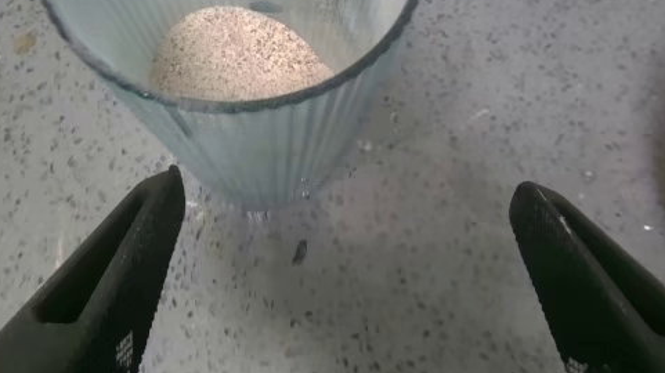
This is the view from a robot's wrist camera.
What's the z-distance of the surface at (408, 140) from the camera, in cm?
20.5 cm
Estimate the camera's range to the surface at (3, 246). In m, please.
0.174 m
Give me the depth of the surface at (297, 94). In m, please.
0.089 m
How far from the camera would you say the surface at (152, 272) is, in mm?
97 mm
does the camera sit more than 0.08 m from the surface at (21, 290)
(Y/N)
Y
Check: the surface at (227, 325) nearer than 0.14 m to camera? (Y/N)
N
